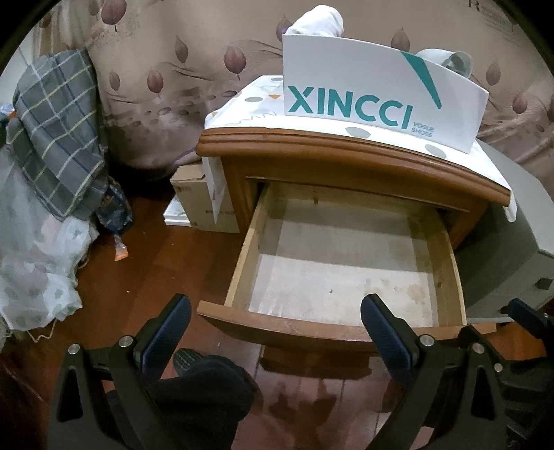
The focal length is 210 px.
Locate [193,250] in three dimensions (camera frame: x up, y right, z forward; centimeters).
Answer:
(-4.9, -29.6, 71.8)

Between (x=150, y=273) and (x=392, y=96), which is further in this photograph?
(x=150, y=273)

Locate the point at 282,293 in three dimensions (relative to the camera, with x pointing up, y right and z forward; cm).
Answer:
(-9.3, 1.0, 34.0)

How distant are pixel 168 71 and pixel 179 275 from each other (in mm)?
666

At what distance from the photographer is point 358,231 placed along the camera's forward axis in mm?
406

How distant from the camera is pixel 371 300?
3.65 inches

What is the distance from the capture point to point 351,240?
395 millimetres

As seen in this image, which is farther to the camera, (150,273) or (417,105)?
(150,273)

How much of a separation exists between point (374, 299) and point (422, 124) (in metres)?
0.255

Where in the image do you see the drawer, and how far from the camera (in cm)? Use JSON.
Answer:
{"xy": [339, 277], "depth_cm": 35.1}

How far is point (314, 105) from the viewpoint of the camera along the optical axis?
0.756 ft

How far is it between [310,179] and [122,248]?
834 mm

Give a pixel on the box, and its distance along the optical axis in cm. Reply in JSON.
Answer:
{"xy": [374, 93], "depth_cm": 19.6}

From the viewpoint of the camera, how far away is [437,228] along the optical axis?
0.336m

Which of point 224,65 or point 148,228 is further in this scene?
point 148,228

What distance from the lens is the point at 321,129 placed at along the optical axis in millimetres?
218

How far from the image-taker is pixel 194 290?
620 mm

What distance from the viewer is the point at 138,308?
0.577 m

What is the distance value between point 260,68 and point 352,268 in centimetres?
55.8
